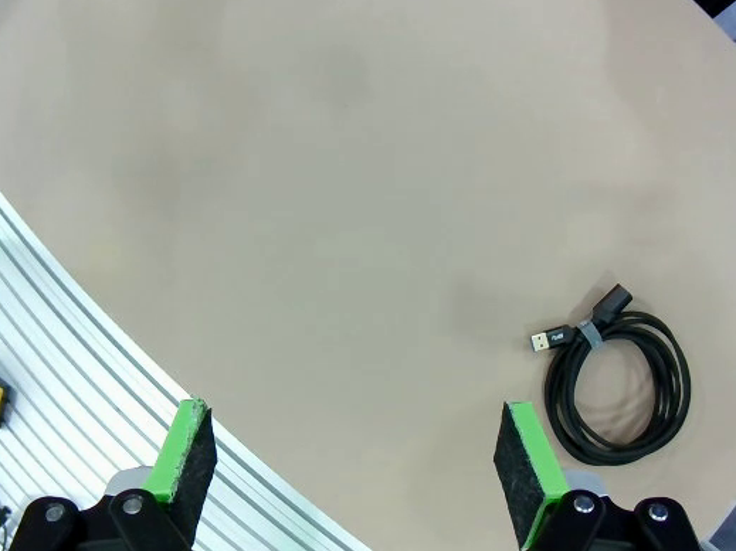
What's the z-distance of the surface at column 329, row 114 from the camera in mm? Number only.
393
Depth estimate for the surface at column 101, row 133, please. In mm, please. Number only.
395
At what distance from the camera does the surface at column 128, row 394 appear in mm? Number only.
534
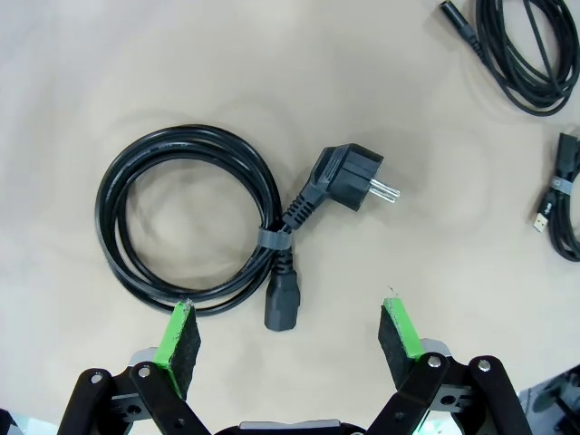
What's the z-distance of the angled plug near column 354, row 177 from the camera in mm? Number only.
182
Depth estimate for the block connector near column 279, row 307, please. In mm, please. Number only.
213
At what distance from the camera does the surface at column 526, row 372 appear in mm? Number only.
280
